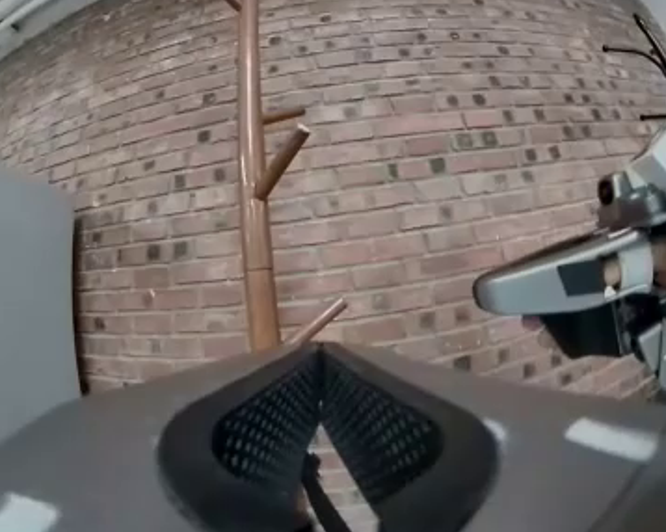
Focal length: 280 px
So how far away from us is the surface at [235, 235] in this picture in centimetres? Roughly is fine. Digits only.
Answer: 63
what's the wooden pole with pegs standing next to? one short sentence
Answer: The wooden pole is next to a brick wall.
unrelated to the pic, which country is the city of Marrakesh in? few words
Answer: Morocco
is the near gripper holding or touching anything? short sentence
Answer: No, it doesn't appear to be holding anything.
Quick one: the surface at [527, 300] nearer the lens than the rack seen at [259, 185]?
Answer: Yes.
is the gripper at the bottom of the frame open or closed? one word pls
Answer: Closed
